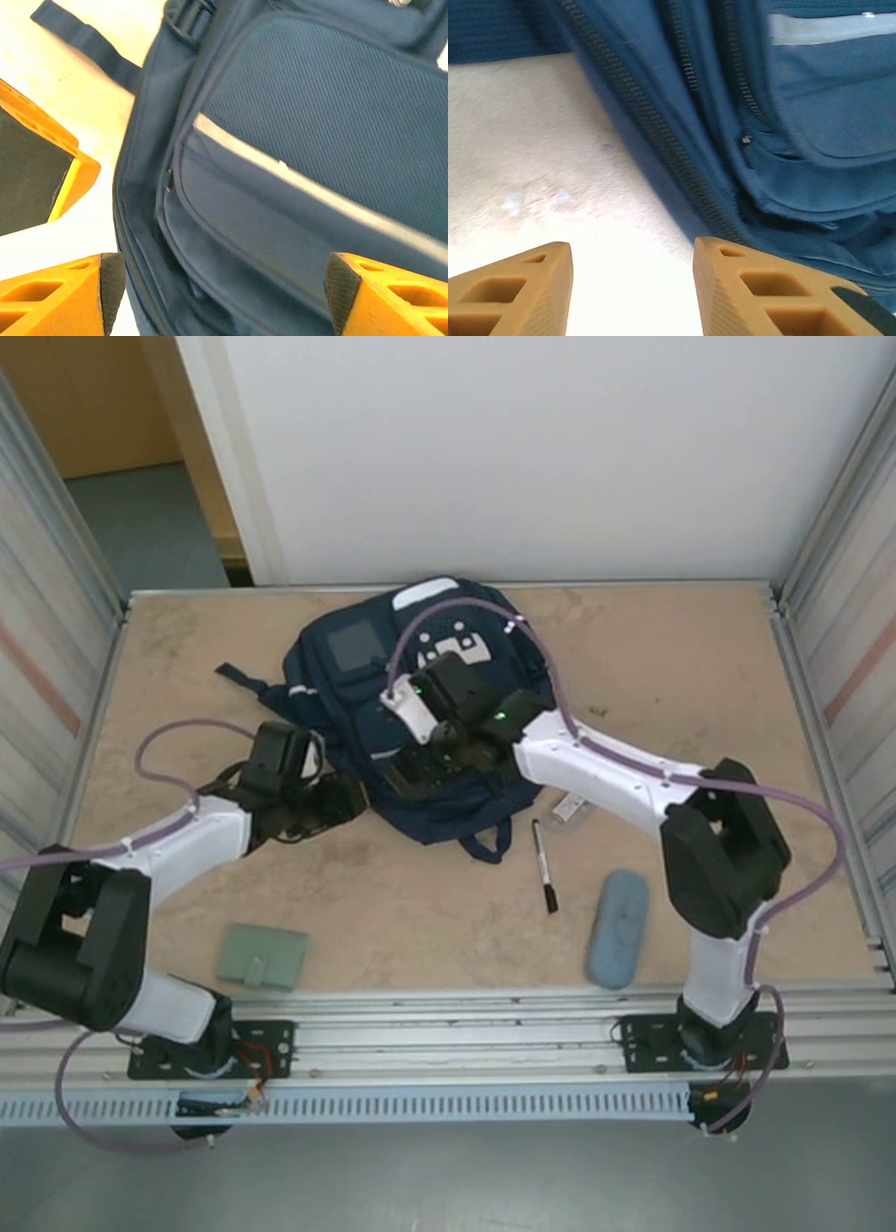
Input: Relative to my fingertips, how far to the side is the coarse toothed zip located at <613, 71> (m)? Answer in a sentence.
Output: Relative to the jaws, the side-to-side position of the coarse toothed zip located at <613, 71> is 0.005m to the left.
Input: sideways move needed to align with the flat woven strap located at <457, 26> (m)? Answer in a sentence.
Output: The arm's lateral step to align the jaws with the flat woven strap located at <457, 26> is 0.058m to the left.
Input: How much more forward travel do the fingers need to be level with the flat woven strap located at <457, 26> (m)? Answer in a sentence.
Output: Along the tool axis, the flat woven strap located at <457, 26> sits beyond the tool tip by 0.043m.
